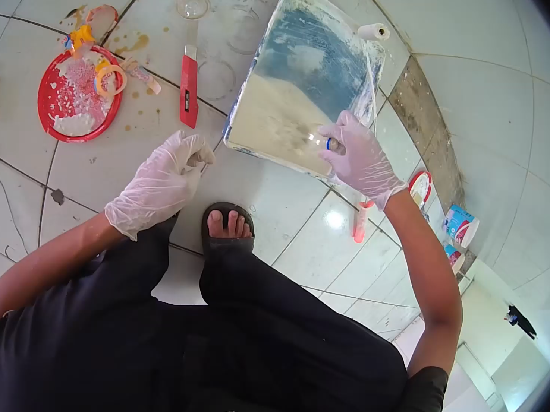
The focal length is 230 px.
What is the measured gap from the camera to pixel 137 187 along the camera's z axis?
21.6cm

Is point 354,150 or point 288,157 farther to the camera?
point 288,157

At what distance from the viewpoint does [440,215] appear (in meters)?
0.972

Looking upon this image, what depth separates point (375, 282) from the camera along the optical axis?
3.162 ft

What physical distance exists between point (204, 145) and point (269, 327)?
0.271 metres

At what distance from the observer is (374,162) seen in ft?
0.971

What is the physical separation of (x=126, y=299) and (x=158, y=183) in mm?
165

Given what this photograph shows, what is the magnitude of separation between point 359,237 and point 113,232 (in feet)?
2.160

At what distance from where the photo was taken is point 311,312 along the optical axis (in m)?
0.306

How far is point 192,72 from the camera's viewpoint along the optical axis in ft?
1.065

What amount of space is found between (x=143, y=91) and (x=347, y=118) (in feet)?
1.138

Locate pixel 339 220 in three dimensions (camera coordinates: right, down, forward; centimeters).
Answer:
(19.0, 4.1, 65.1)

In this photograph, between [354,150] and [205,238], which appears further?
[205,238]

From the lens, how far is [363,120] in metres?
0.452

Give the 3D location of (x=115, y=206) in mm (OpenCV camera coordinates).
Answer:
(-169, 0, 202)

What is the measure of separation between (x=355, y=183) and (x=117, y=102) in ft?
1.339

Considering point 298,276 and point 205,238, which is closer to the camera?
point 205,238

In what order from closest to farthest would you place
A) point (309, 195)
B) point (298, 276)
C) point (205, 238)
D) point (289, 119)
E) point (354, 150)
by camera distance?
1. point (354, 150)
2. point (289, 119)
3. point (205, 238)
4. point (309, 195)
5. point (298, 276)

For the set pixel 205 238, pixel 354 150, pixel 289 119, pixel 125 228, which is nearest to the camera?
pixel 125 228

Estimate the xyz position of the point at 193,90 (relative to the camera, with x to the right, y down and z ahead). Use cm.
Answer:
(-13.7, -20.1, 34.2)

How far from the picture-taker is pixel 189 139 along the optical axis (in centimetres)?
25.8

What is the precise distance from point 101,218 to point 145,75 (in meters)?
0.279

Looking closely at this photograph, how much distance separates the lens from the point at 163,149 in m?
0.240
